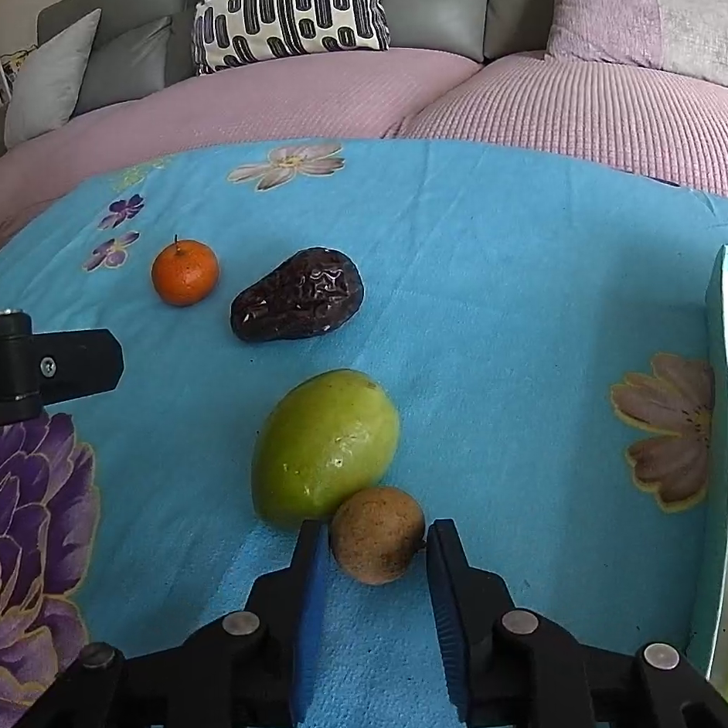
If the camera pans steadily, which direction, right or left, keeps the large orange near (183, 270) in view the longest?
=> Left
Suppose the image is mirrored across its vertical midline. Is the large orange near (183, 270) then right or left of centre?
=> Right
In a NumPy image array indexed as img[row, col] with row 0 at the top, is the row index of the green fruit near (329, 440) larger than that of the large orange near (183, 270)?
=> Yes
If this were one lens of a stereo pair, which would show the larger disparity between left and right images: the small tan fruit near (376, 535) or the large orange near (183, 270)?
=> The small tan fruit
